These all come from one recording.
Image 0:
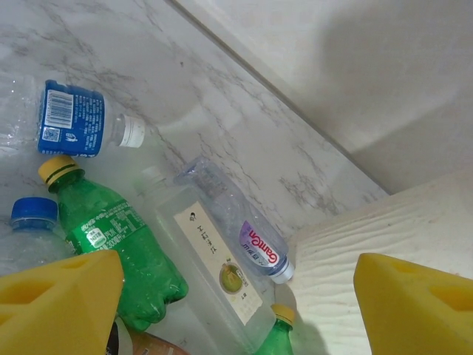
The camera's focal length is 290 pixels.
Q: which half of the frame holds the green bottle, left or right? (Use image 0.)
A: left
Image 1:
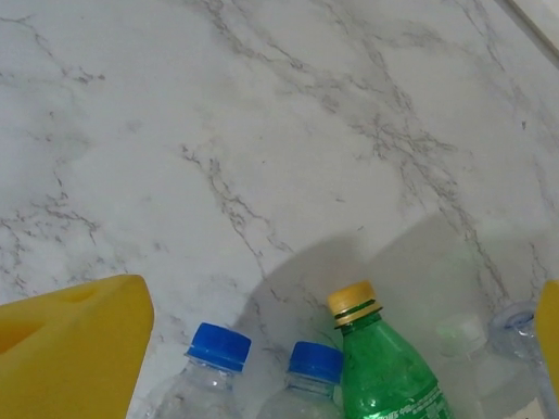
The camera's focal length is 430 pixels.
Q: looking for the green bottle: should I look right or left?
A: right
